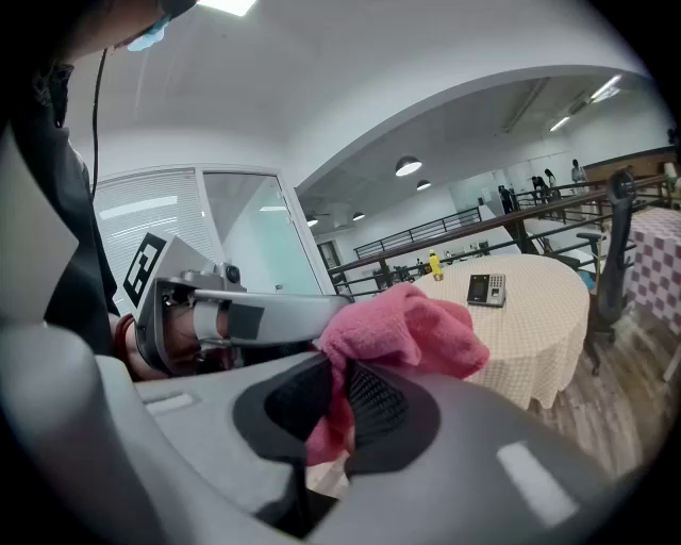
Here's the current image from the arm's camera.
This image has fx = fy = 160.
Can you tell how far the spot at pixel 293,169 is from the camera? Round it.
Approximately 81 in.
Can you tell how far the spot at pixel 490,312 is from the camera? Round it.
Approximately 21 in.
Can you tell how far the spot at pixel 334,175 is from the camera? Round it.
Approximately 183 in.
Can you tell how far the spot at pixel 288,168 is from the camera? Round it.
Approximately 81 in.
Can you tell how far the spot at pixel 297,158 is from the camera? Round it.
Approximately 77 in.
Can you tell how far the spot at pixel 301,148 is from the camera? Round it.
Approximately 74 in.
